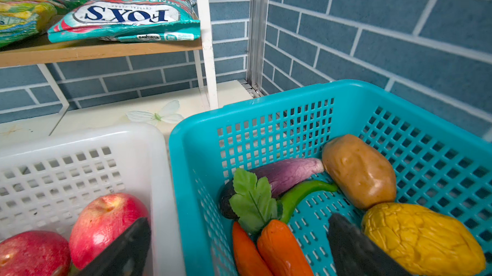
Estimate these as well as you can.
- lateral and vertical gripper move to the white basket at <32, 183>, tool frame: 17.2 cm left; 3.0 cm down
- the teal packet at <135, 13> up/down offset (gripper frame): 9.2 cm up
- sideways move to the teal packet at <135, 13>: 10.2 cm left
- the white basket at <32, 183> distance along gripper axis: 5.9 cm
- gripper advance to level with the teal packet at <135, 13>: 15.8 cm
